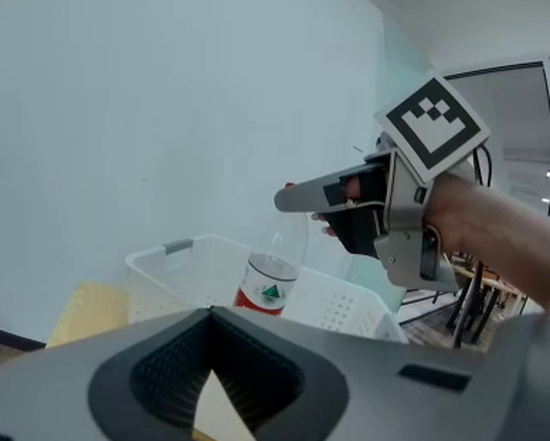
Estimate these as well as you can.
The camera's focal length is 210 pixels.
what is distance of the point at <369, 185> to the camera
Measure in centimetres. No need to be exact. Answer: 18 centimetres
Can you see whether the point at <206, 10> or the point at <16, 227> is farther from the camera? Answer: the point at <206, 10>
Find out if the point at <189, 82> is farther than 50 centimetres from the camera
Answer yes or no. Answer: yes
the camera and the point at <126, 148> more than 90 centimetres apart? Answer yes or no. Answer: no
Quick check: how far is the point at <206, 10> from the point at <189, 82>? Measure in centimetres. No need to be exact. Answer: 38 centimetres
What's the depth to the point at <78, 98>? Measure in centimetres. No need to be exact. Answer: 51 centimetres
